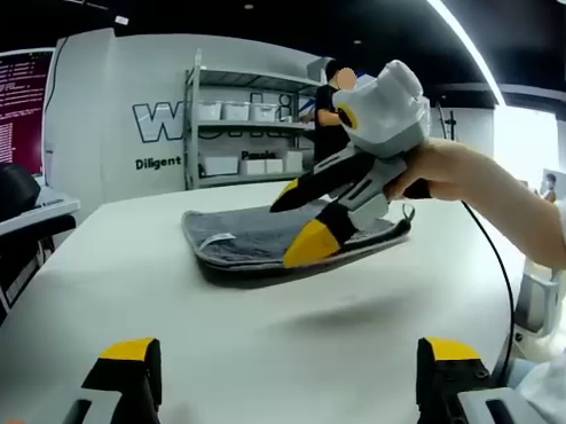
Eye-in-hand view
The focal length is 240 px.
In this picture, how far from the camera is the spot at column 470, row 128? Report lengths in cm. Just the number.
444.9
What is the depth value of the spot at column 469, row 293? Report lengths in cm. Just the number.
21.3
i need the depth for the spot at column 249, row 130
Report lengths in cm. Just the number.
292.6
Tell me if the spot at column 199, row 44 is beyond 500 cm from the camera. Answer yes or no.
no
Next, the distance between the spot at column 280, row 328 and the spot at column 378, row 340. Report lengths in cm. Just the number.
8.4
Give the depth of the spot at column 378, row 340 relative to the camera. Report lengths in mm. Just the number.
166
